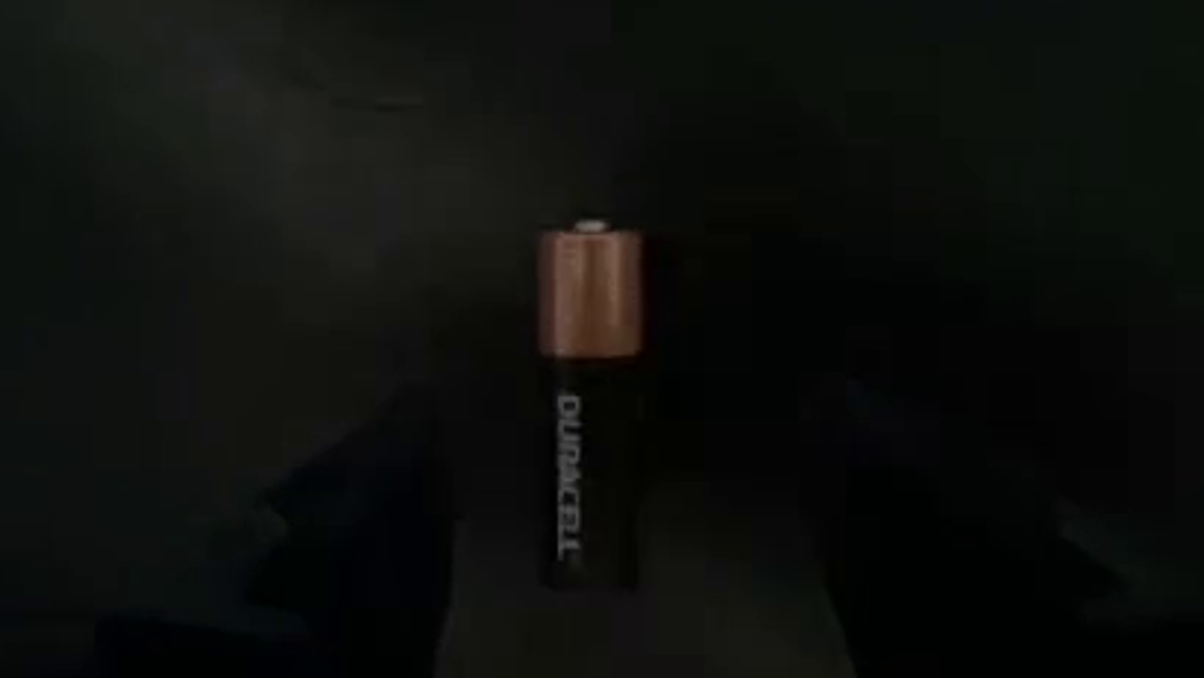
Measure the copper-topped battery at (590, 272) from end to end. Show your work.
Physical span ≈ 1.8 cm
Endpoints: (590, 221), (590, 356)
Apparent span = 356 - 221 = 135 px
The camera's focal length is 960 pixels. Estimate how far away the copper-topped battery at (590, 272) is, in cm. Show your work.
Depth = focal length * physical span / apparent span = 960 * 1.8 / 135 = 12.8 cm
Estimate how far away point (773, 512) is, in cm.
13.5
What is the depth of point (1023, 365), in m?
0.13
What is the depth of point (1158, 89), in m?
0.12
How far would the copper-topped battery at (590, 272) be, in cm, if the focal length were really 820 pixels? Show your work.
Depth = focal length * physical span / apparent span = 820 * 1.8 / 135 = 10.9 cm
